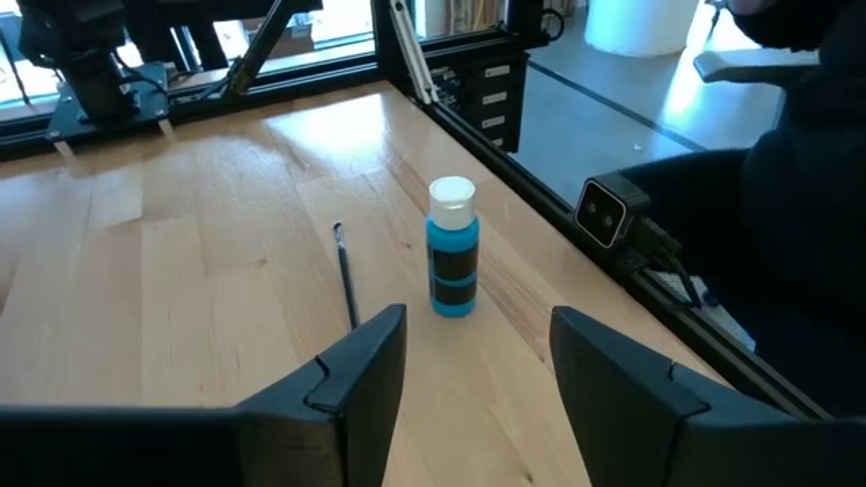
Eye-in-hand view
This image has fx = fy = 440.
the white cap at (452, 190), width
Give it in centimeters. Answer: 2.5cm
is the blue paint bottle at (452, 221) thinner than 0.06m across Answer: yes
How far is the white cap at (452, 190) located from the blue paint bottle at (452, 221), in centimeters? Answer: 1.8cm
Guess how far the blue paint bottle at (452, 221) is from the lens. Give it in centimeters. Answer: 25.8cm
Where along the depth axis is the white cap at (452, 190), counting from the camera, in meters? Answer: 0.256m
